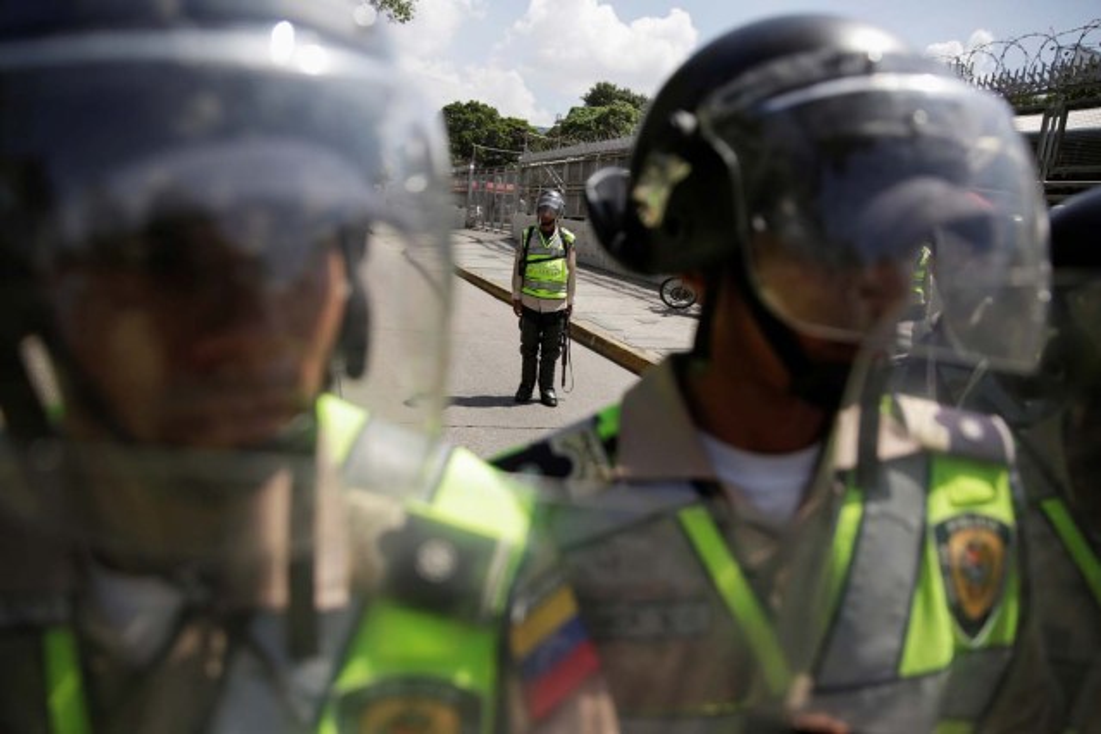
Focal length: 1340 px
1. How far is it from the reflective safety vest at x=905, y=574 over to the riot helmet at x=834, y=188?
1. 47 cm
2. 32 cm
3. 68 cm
2
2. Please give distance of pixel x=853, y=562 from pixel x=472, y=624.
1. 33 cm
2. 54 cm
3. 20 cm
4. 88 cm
1
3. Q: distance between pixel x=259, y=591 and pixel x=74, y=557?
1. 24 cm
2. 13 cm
2
